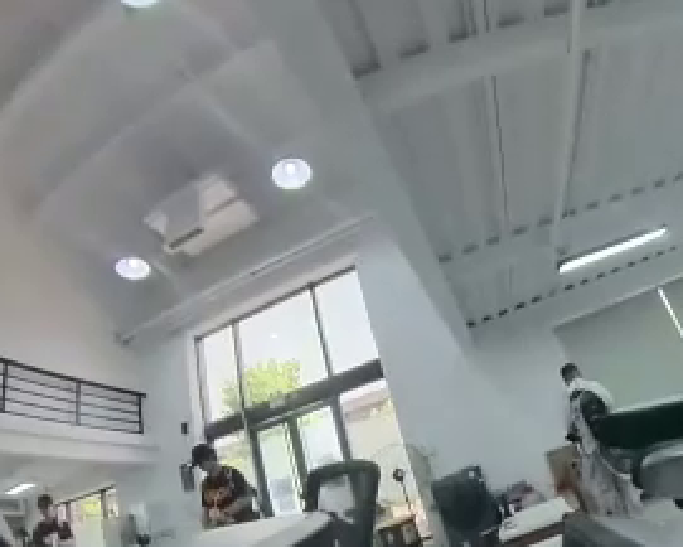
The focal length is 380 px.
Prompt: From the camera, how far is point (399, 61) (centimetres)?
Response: Approximately 177.1 cm.

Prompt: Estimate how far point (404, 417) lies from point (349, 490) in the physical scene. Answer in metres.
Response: roughly 4.104 m

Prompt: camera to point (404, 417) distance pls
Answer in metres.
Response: Somewhere near 4.827 m.

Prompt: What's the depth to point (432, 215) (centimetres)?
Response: Close to 282.8 cm.

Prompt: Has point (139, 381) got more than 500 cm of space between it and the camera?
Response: yep

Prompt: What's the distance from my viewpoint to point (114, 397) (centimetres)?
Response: Roughly 653.4 cm.

